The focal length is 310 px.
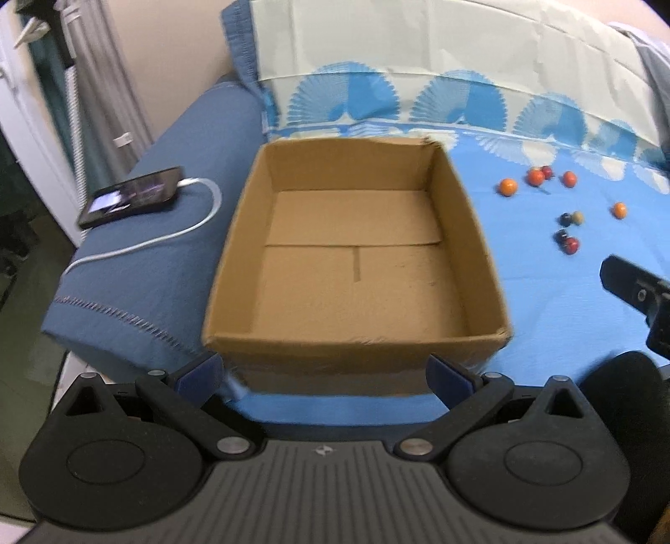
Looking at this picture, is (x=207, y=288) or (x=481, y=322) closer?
(x=481, y=322)

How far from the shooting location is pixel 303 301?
1.304ft

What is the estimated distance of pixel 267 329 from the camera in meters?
0.375

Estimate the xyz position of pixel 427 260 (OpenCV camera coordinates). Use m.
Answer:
(0.141, -0.026, 0.421)

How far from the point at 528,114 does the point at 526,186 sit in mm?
270

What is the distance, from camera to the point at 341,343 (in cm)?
24.8

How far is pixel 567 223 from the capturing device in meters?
0.466

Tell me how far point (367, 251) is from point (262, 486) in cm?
40.7

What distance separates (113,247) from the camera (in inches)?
11.62

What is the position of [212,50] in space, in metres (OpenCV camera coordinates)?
(-0.338, -0.675, 0.692)

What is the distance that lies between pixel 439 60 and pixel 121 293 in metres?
0.762

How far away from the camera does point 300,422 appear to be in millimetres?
339

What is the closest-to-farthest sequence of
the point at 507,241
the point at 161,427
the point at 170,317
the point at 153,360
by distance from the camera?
1. the point at 161,427
2. the point at 153,360
3. the point at 170,317
4. the point at 507,241

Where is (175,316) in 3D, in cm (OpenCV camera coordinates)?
(-15.7, 3.9, 29.5)

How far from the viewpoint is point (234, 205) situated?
16.95 inches

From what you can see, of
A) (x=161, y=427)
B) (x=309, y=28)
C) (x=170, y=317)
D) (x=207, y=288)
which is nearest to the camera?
(x=161, y=427)

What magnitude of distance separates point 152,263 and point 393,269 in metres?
0.303

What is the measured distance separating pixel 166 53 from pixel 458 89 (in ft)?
2.787

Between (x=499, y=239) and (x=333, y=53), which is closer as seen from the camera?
(x=499, y=239)

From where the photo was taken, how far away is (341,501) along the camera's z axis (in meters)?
0.044

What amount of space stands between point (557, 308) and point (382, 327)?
11.14 inches

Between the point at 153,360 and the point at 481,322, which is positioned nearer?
the point at 153,360

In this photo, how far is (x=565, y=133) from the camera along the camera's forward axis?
61.8 cm
